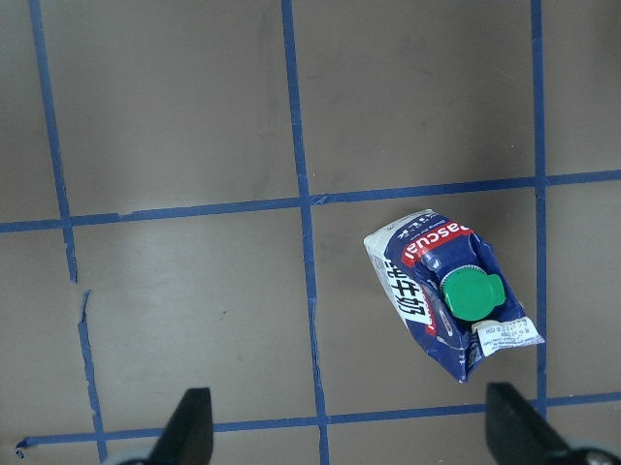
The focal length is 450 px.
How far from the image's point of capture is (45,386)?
1.610ft

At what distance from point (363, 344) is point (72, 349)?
0.31m

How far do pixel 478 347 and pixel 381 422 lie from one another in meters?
0.26

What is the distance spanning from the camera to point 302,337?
0.48 meters

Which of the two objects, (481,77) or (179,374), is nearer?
(481,77)

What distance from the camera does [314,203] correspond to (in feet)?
1.50

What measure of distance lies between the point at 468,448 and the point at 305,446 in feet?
0.59

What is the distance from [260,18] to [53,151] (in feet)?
0.80

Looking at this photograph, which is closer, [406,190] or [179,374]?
[406,190]

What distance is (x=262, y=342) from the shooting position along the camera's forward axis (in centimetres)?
48.0

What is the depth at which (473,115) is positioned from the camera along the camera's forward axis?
44.4 centimetres

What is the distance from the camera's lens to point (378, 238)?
404mm

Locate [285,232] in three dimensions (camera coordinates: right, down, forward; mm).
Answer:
(-27, -1, 462)

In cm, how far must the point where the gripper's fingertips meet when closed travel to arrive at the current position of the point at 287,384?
34.6

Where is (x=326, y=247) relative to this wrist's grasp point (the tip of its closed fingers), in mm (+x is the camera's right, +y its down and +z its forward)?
(3, -42, 304)

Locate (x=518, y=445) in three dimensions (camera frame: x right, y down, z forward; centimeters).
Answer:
(5.6, 5.8, 12.2)

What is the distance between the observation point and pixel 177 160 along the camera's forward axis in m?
0.45

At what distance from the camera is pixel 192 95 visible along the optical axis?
0.44 meters

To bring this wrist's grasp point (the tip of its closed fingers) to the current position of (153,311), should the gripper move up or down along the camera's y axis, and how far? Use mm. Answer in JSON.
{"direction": "down", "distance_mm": 26}

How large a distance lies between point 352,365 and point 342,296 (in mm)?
77

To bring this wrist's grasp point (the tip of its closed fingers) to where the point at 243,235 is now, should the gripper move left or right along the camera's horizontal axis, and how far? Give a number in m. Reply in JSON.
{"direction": "left", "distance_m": 0.083}

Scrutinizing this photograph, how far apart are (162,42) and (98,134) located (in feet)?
0.36

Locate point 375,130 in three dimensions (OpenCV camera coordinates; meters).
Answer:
(0.062, -0.101, 0.447)

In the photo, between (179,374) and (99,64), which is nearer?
(99,64)

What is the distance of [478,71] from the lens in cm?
43.7
